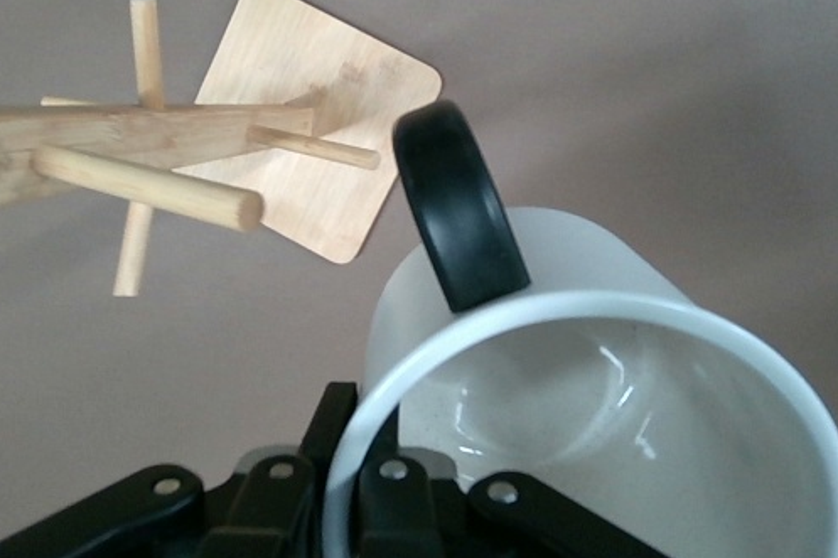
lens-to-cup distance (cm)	19.3
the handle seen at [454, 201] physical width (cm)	1.5
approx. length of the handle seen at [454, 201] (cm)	3.7
